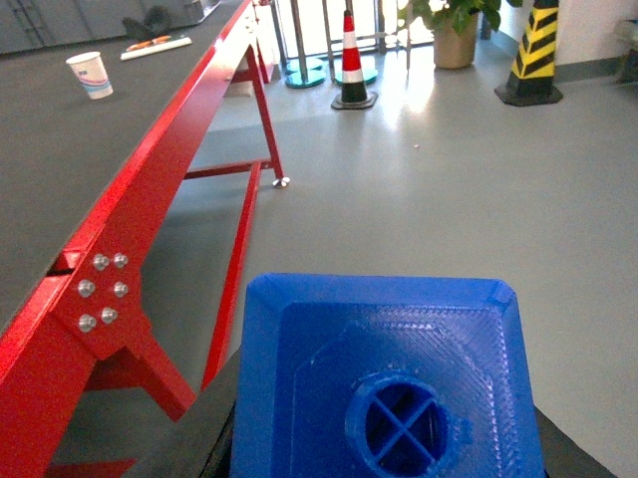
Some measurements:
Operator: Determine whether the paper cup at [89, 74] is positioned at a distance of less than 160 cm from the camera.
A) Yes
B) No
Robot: A)
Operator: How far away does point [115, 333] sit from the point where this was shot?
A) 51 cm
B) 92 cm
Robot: A)
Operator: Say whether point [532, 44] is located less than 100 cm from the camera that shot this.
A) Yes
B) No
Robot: B)
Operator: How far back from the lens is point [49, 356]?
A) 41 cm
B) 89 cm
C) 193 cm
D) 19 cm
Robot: A)
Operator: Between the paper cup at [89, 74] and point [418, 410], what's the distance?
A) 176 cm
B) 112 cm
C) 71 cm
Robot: B)
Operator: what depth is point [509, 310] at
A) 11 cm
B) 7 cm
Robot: B)
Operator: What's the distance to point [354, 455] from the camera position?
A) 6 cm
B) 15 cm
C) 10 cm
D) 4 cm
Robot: A)
